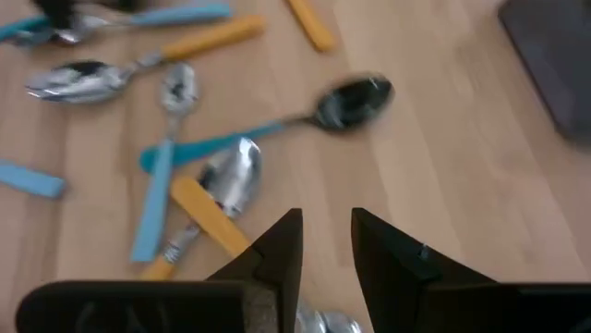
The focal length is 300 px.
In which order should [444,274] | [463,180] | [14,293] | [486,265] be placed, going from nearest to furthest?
[444,274], [14,293], [486,265], [463,180]

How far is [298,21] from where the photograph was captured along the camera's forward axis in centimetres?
28.3

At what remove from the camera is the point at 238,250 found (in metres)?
0.20

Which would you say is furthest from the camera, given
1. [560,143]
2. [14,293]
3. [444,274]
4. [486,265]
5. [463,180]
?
[560,143]

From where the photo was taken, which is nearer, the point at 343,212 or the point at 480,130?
the point at 343,212

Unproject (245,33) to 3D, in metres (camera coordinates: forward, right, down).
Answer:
(0.268, -0.048, -0.120)

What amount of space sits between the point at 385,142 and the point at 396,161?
0.059ft

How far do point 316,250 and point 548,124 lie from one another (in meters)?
0.24

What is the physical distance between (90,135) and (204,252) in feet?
0.42

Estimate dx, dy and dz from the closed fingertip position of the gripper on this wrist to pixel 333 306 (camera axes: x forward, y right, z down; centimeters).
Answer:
(9.2, 1.4, 7.5)

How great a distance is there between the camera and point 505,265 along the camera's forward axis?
221 mm

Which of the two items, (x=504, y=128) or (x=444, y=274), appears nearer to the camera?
(x=444, y=274)

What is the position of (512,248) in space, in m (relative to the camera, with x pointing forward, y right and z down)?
(0.226, 0.164, 0.061)

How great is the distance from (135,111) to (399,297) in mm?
239

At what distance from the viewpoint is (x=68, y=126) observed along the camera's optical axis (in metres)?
0.23

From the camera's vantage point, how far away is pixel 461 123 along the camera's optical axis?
0.26 meters

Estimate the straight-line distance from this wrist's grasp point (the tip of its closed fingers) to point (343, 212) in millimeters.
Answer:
118

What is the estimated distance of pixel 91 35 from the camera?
25.7 centimetres

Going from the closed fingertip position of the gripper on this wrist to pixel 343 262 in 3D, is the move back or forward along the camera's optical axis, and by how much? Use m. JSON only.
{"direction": "forward", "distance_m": 0.102}

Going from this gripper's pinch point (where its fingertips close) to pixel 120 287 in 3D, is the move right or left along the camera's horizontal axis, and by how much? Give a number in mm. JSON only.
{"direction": "left", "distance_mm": 31}

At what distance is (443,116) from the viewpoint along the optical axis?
0.26 metres

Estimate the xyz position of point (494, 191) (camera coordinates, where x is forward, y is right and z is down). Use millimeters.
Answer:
(241, 160, 19)

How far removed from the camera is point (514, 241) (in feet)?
0.75

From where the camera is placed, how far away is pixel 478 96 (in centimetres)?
27.3

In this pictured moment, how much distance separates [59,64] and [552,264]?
16.59 inches

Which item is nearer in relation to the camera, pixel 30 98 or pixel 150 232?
pixel 150 232

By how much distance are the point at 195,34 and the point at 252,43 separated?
0.05 m
